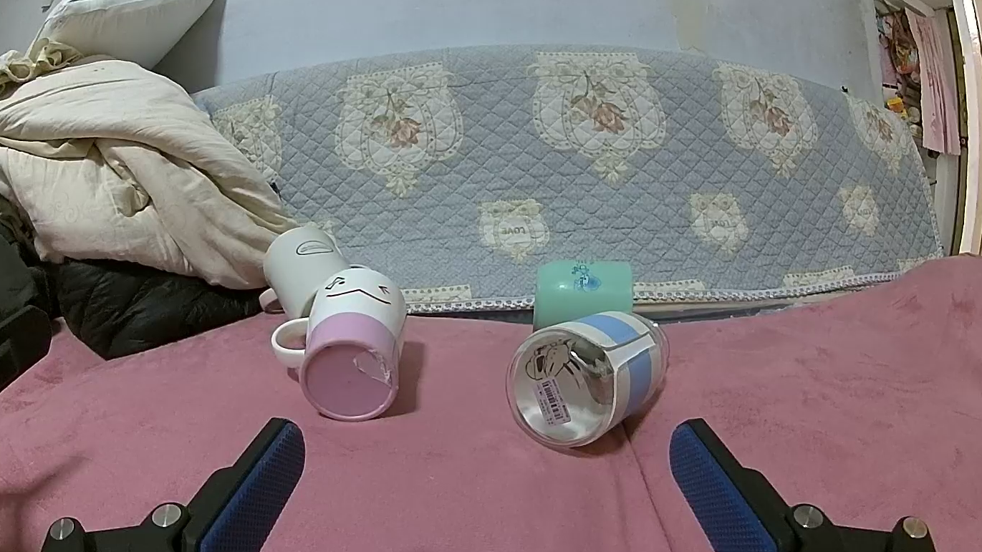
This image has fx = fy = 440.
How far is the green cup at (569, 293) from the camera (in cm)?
40.3
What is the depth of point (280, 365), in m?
0.332
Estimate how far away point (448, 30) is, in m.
0.631
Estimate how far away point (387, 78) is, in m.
0.589
